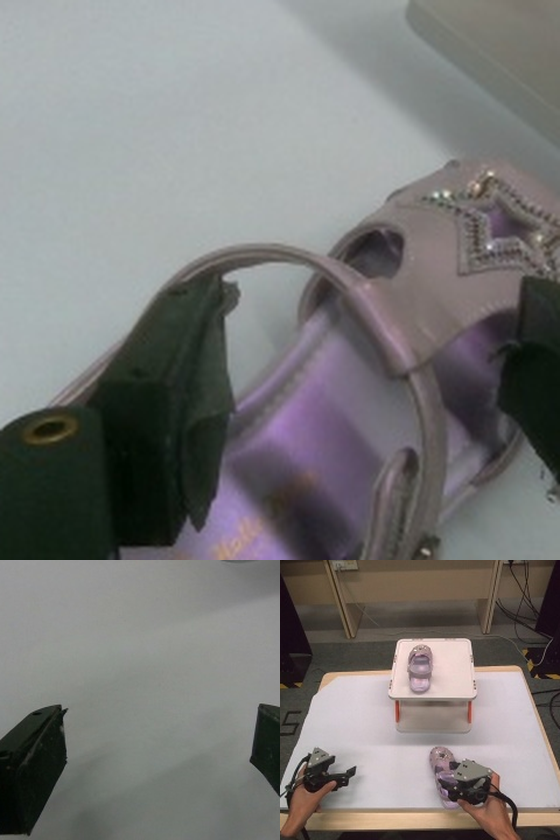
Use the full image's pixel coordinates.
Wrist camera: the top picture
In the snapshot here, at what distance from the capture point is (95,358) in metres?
0.16

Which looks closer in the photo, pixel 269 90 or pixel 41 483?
pixel 41 483

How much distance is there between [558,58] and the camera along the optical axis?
0.26m

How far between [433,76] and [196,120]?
0.356 ft

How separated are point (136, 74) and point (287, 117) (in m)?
0.06

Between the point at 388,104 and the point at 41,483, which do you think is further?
the point at 388,104

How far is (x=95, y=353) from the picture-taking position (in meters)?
0.16

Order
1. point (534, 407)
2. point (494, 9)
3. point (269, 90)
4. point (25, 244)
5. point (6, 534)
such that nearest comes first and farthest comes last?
point (6, 534), point (534, 407), point (25, 244), point (269, 90), point (494, 9)

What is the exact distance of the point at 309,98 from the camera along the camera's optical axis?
23.6 cm

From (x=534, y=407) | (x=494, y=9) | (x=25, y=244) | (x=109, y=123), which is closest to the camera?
(x=534, y=407)

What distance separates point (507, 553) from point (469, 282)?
77mm

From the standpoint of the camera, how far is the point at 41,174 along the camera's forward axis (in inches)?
7.74

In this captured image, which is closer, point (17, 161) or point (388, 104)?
point (17, 161)

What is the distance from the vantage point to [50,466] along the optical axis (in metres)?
0.06

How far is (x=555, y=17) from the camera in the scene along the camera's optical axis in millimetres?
281

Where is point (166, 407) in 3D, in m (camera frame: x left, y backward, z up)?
(0.013, -0.068, -0.015)

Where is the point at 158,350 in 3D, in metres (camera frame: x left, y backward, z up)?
(0.015, -0.076, -0.009)

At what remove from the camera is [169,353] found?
0.07m

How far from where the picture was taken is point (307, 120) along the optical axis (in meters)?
0.23

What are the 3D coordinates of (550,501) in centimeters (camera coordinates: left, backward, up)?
(-7.0, -14.8, -5.8)

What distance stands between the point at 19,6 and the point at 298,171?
142 millimetres

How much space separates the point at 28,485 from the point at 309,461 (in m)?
0.07

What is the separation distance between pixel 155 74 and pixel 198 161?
5.0 cm
